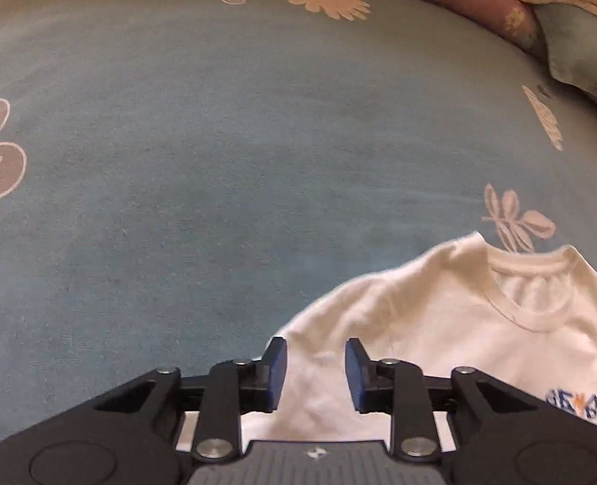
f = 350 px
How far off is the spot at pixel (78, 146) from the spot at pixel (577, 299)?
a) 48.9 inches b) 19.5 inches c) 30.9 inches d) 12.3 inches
b)
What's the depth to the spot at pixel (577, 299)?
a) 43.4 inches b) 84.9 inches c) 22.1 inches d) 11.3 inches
d)
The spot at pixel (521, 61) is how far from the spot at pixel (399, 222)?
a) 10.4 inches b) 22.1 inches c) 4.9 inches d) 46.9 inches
b)
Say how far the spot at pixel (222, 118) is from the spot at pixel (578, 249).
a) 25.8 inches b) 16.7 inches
b)
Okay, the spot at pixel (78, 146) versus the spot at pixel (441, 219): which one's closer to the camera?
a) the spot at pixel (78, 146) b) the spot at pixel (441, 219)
a)
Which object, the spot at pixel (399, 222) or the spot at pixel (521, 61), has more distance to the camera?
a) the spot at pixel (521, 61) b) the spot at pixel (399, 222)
a)
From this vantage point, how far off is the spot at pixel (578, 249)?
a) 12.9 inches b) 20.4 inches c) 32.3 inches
a)
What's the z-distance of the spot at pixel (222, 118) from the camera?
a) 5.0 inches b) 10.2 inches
b)
